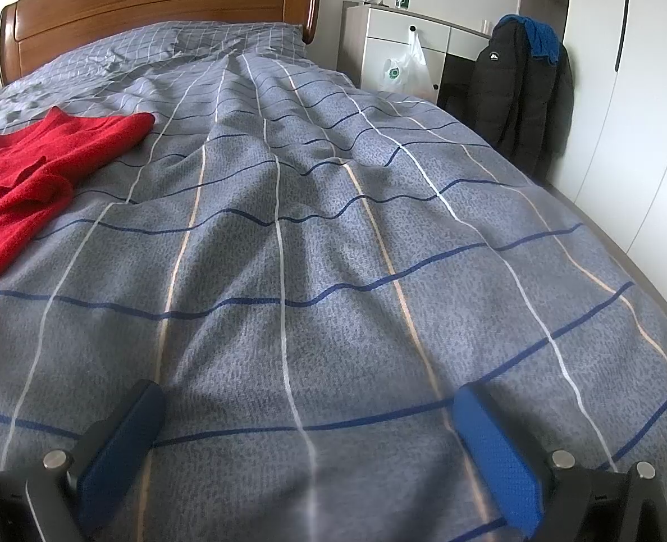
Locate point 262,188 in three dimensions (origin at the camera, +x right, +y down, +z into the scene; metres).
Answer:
(-0.037, -0.043, 0.175)

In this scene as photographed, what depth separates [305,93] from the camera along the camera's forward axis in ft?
1.10

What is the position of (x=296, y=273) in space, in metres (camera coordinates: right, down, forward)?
(-0.015, 0.001, 0.136)

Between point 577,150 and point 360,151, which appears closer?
point 360,151

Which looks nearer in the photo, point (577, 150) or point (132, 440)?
point (132, 440)

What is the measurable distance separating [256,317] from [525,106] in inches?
66.51

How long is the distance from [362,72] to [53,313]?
1.51 metres

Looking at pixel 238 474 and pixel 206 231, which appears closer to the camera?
pixel 238 474

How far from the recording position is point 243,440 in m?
0.08

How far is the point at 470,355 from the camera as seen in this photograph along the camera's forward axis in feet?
0.35

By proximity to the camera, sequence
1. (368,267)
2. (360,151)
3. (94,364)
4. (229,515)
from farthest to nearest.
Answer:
(360,151) → (368,267) → (94,364) → (229,515)

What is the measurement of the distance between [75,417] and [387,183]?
0.19 meters

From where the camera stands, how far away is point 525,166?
1419 mm

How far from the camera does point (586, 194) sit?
4.428 feet

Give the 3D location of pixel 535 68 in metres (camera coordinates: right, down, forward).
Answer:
(0.940, -0.927, 1.186)

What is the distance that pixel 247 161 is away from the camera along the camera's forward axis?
0.665 ft

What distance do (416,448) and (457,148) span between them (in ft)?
0.68

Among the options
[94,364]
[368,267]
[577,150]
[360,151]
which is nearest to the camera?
[94,364]

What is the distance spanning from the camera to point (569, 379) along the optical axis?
0.10 m

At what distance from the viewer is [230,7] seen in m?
1.22

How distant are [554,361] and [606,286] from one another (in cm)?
6.2

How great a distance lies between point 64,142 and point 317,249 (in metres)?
0.24

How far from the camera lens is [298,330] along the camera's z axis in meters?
0.11
